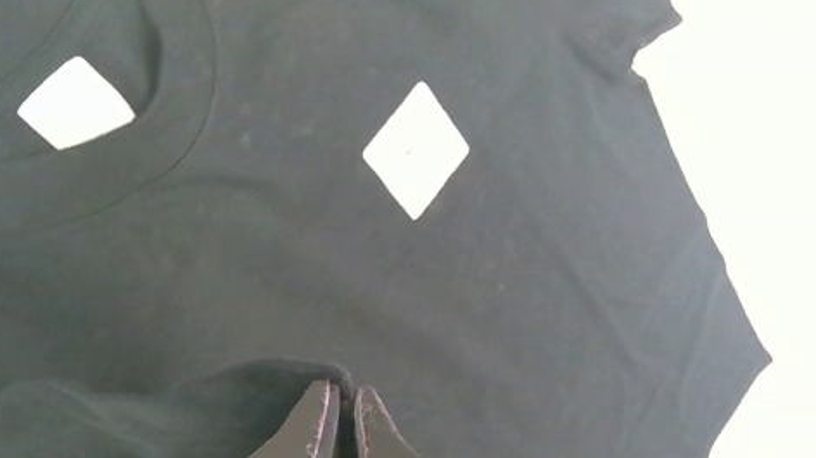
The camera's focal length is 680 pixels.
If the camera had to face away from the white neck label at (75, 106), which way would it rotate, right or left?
Right.
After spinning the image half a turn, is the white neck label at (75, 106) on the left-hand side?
No.
